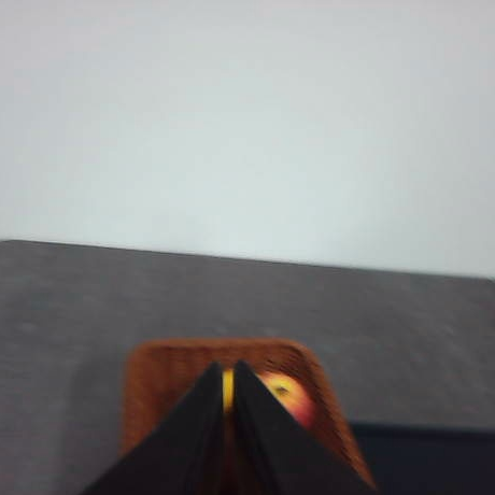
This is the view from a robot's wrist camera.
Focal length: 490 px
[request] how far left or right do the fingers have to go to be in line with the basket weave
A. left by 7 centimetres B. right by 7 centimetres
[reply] A.
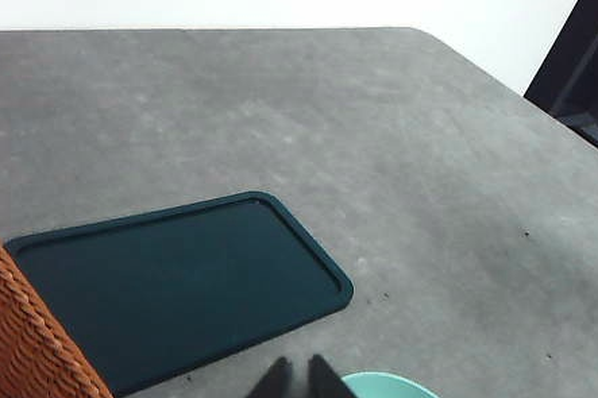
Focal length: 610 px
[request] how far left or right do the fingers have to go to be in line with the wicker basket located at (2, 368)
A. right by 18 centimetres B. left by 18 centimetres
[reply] B.
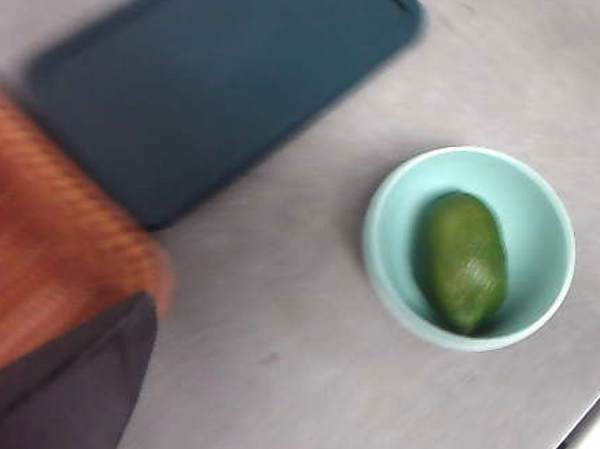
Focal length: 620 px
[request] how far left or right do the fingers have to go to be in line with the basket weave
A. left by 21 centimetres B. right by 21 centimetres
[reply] A.
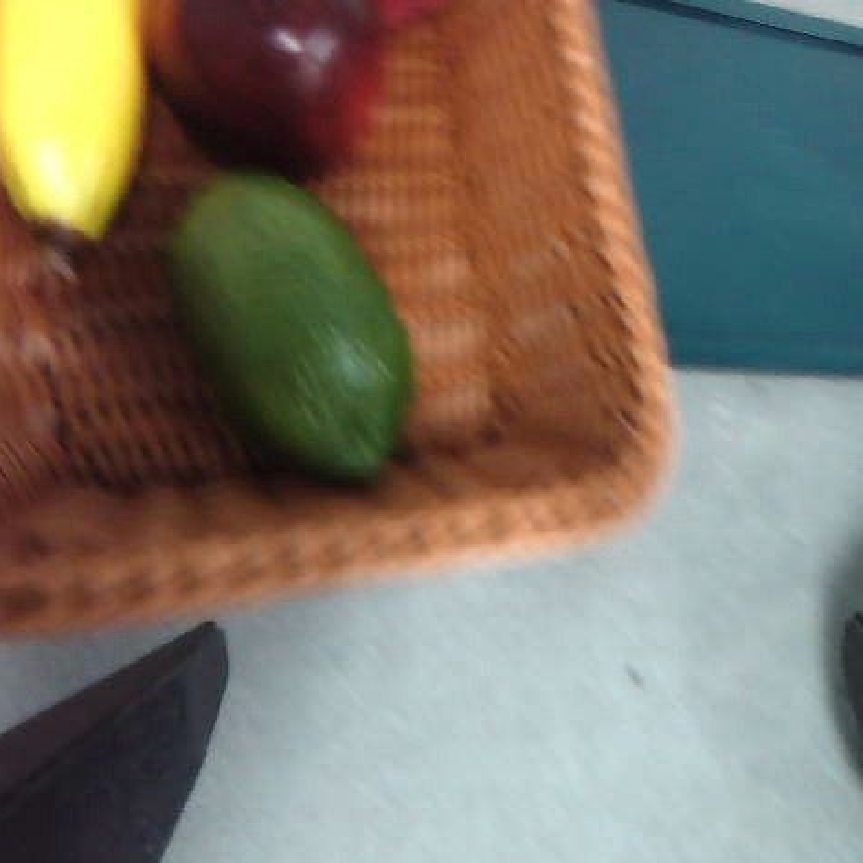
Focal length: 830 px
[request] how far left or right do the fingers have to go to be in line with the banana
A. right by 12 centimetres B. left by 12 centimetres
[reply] B.
